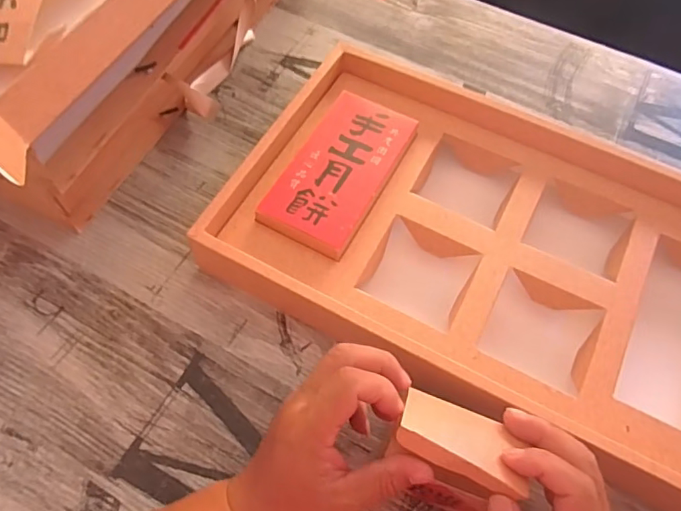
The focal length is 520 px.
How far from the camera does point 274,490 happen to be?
0.305 meters

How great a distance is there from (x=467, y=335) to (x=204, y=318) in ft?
0.752

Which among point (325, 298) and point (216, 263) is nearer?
point (325, 298)

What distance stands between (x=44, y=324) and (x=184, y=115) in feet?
0.876

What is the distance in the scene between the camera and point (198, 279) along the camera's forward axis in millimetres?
478

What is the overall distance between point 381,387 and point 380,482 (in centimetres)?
5.7

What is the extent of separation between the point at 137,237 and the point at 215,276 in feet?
0.297

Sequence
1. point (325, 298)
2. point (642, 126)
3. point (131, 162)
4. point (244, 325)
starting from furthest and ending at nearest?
point (642, 126)
point (131, 162)
point (244, 325)
point (325, 298)

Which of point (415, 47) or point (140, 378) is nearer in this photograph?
point (140, 378)

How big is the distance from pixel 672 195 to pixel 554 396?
0.240 m

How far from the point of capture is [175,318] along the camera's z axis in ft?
1.499

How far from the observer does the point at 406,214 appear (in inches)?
19.10

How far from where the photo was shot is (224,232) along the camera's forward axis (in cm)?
46.0

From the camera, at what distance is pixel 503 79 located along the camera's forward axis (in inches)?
24.98

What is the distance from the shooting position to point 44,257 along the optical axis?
48.0cm

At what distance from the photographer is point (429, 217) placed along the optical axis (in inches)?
19.11

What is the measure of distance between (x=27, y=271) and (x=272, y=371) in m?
0.249

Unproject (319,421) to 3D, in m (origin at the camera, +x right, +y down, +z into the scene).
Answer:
(-0.013, 0.100, 0.306)

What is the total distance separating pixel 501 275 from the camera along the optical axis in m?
0.459

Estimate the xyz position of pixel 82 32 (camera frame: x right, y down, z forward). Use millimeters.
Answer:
(-172, -148, 345)

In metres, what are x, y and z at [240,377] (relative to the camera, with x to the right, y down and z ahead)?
(-0.085, 0.104, 0.435)

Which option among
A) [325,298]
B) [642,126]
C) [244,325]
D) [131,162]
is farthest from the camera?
[642,126]

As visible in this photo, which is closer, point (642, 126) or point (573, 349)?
point (573, 349)
